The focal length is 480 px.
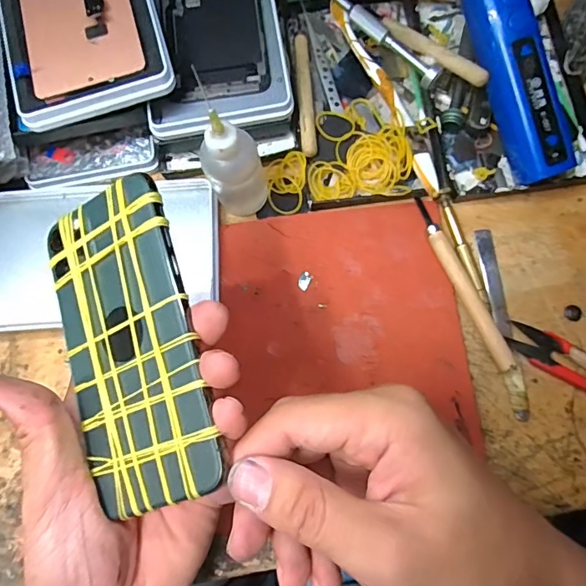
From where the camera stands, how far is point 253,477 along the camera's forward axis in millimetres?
181

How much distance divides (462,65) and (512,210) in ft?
0.343

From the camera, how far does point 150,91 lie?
0.306 meters

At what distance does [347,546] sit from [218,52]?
323 mm

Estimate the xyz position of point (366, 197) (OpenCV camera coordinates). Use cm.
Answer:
(5.3, -6.9, 34.5)

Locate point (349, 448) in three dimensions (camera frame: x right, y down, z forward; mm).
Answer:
(21, 58, 180)

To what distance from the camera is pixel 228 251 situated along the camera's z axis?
1.115 ft

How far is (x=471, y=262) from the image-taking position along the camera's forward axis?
12.92 inches

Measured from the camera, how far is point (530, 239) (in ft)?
1.095

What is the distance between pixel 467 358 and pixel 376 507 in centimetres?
17.1

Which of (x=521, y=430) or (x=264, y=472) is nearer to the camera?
(x=264, y=472)

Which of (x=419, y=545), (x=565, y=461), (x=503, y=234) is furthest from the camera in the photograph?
(x=503, y=234)

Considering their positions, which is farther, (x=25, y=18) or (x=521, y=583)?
(x=25, y=18)

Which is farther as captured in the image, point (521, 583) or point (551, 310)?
point (551, 310)

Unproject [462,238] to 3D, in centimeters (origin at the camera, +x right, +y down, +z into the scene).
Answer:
(11.8, -3.8, 33.4)

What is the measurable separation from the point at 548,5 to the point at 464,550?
1.238 ft

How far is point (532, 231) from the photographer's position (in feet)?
1.098

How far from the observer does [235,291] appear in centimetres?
33.4

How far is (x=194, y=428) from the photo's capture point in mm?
190

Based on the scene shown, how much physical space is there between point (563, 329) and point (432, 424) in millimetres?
189

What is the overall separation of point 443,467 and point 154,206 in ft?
0.520

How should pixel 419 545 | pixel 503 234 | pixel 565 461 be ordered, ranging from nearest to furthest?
pixel 419 545
pixel 565 461
pixel 503 234

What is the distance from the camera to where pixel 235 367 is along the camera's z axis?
0.606ft
